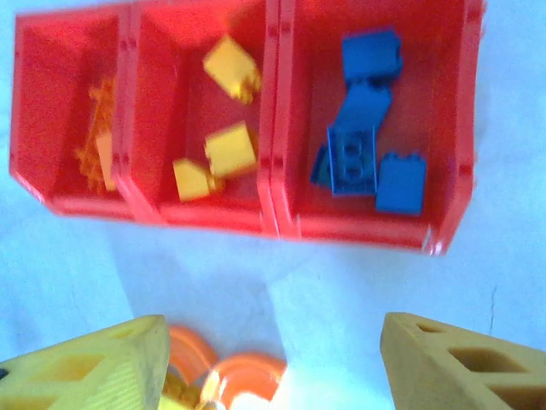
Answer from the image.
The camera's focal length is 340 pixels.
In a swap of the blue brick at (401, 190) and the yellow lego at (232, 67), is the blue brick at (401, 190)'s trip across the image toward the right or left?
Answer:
Left.
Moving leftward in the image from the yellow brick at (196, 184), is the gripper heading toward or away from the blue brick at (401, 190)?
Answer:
Away from.
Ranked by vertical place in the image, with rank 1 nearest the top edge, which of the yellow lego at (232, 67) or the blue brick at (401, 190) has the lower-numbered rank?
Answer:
The yellow lego.
